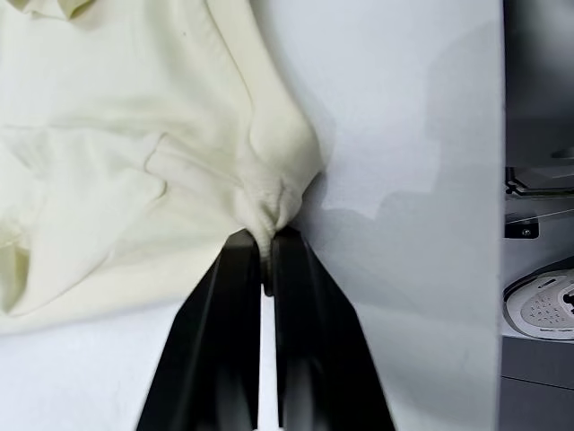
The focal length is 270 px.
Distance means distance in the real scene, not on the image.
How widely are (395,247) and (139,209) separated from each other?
0.11 metres

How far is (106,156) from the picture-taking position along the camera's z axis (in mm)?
138

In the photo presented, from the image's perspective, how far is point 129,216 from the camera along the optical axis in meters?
0.13

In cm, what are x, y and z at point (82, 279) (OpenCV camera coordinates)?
(-11.4, 2.9, 15.2)

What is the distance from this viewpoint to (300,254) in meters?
0.07

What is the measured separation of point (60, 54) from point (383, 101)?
0.19 m

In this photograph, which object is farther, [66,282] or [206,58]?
[66,282]

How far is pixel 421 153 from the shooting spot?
0.279 feet

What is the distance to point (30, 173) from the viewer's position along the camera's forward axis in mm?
161

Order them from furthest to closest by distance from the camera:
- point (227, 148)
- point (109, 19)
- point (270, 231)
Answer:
point (109, 19)
point (227, 148)
point (270, 231)

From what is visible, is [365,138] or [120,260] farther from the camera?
[120,260]

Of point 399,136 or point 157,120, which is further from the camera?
point 157,120

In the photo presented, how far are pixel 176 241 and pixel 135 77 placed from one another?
80 mm

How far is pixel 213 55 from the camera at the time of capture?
106 millimetres

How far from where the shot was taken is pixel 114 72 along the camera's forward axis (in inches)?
5.38

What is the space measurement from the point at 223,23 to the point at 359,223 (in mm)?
90

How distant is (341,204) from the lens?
0.10m

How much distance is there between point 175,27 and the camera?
0.12 meters

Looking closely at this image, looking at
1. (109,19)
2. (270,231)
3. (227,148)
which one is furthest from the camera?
(109,19)

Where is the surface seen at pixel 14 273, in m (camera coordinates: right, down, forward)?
(-0.172, 0.029, 0.170)

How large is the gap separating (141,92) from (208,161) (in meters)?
0.05

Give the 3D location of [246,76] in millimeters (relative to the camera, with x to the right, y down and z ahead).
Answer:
(-15, -56, 101)

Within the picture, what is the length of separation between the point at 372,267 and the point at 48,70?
0.701 ft
